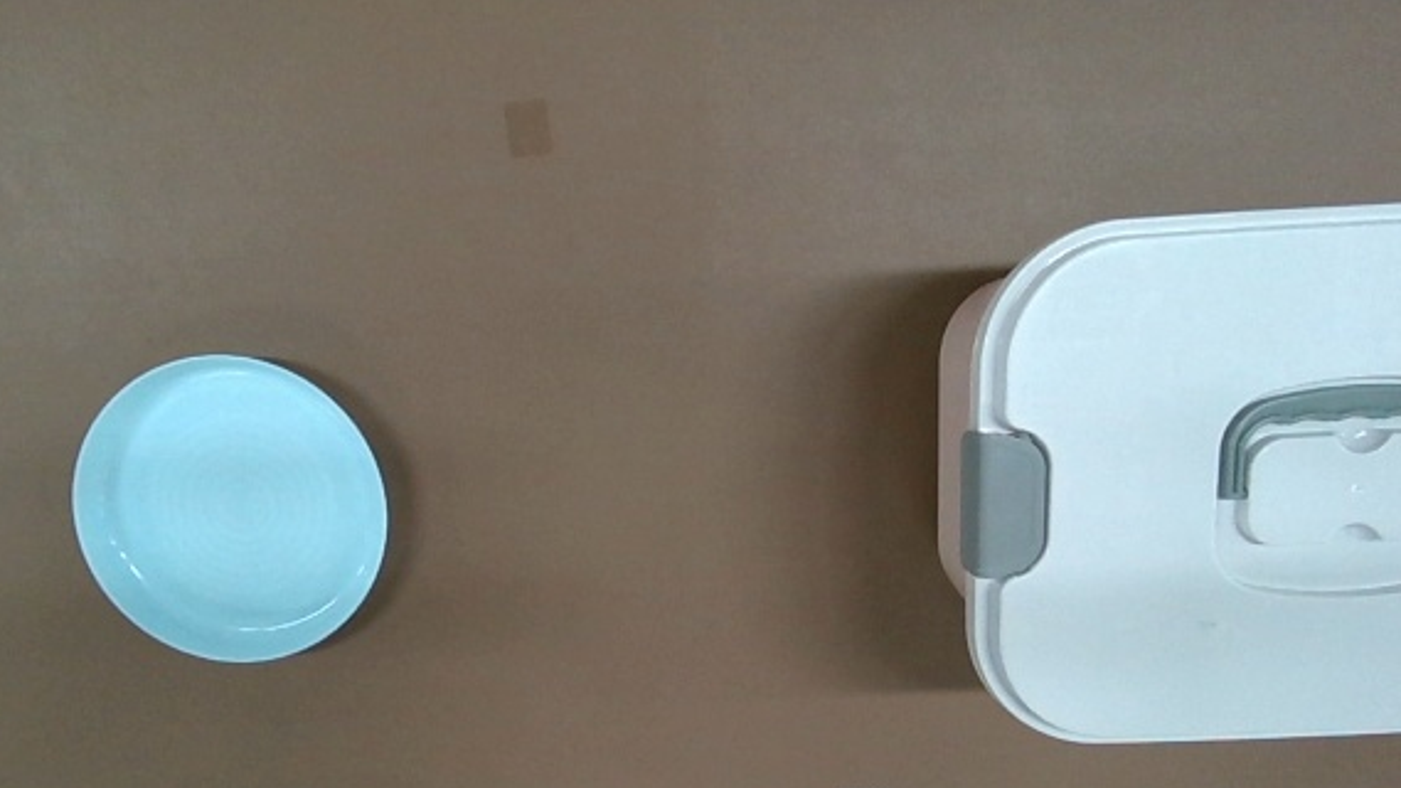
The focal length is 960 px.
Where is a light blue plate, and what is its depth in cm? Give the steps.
Position in the image: (227, 488)
Edge pixels: (116, 395), (343, 621)
Size in pixels = sqrt((343 - 116)^2 + (621 - 395)^2) = 320 px
Physical size ≈ 18.5 cm
Depth = focal length * physical size / size in pixels = 960 * 18.5 / 320 = 55.5 cm
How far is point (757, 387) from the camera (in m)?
0.56
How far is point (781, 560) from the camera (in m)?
0.58
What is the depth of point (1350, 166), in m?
0.54
